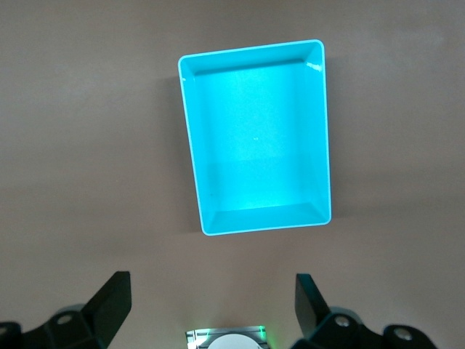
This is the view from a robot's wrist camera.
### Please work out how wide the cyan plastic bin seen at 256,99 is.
0.248 meters

